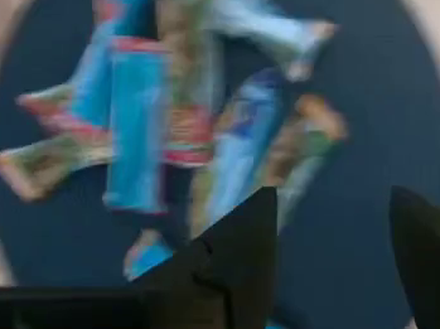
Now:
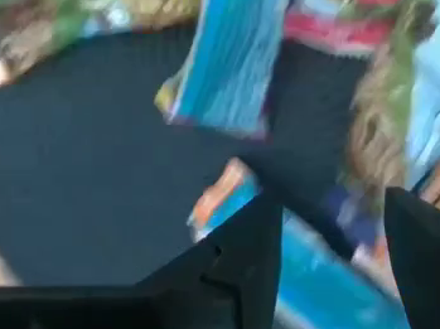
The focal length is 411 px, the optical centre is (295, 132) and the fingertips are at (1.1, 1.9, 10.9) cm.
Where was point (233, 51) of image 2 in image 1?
[134, 170]
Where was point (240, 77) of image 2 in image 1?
[142, 181]
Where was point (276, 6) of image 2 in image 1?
[153, 148]
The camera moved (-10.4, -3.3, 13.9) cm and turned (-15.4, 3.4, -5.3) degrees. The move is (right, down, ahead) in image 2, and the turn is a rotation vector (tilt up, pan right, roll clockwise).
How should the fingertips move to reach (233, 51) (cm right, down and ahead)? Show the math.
In image 1: (134, 170)
Lens distortion: small
Without the rotation = (134, 170) rotated by (15.4, -3.4, 5.3) degrees = (104, 41)
Parallax in x = 104 - 233 = -129 px
Pixels from centre = 104 - 295 = -191 px
Depth = (focal length * move right - pixels from centre * move ahead) / parallax = (411 * (-10.4) - (-191) * 13.9) / (-129) = (-4274.4 - (-2654.9)) / (-129) = -1619.5 / (-129) = 12.6 cm
Right of the camera = (x - centre x) * depth / focal length = (233 - 295) * 12.6 / 411 = -1.9 cm
Down from the camera = (y - centre y) * depth / focal length = (51 - 132) * 12.6 / 411 = -2.5 cm
From the fingertips = (right, down, depth) - fingertips = (-1.9, -2.5, 12.6) - (1.1, 1.9, 10.9) = (-3.0, -4.4, 1.7) cm
Between the fingers? no
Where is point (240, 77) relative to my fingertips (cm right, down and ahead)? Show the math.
In image 1: (142, 181)
Lens distortion: small
Without the rotation = (142, 181) rotated by (15.4, -3.4, 5.3) degrees = (113, 54)
Parallax in x = 113 - 240 = -127 px
Pixels from centre = 113 - 295 = -182 px
Depth = (focal length * move right - pixels from centre * move ahead) / parallax = (411 * (-10.4) - (-182) * 13.9) / (-127) = (-4274.4 - (-2529.8)) / (-127) = -1744.6 / (-127) = 13.7 cm
Right of the camera = (x - centre x) * depth / focal length = (240 - 295) * 13.7 / 411 = -1.8 cm
Down from the camera = (y - centre y) * depth / focal length = (77 - 132) * 13.7 / 411 = -1.8 cm
From the fingertips = (right, down, depth) - fingertips = (-1.8, -1.8, 13.7) - (1.1, 1.9, 10.9) = (-2.9, -3.7, 2.8) cm
Between the fingers? no
